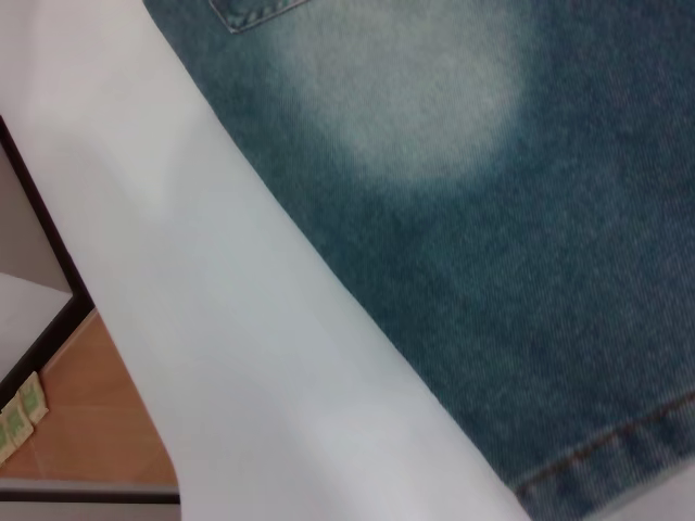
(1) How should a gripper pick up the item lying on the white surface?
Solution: Pinch a fold of the fabric gently and lift it slowly, since it is soft and will droop.
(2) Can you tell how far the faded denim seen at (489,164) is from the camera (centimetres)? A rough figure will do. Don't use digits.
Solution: twenty-five centimetres
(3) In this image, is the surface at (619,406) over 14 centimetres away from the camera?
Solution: yes
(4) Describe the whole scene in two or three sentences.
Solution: A blue denim garment with a pale faded patch lies on a smooth white surface. Its stitched bottom edge is at the lower right, and part of a pocket shows at the top. At the left, beyond the white surface, there are dark edges and a brown area with some small pale and green items.
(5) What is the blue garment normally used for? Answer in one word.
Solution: Wearing
